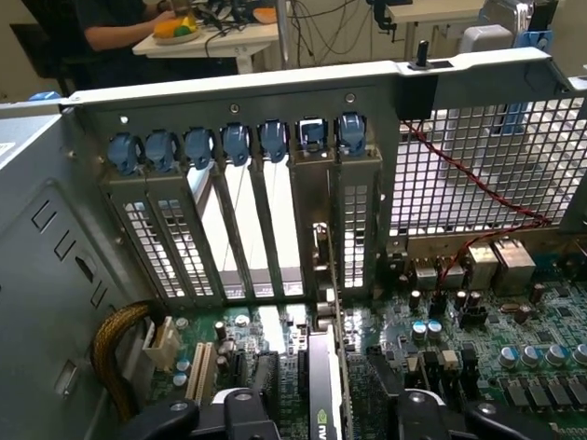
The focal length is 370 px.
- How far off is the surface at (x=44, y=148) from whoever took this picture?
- I'd say 159 mm.
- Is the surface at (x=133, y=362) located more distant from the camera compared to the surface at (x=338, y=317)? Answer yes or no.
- Yes.
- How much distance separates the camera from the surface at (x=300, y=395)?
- Depth: 206 mm.
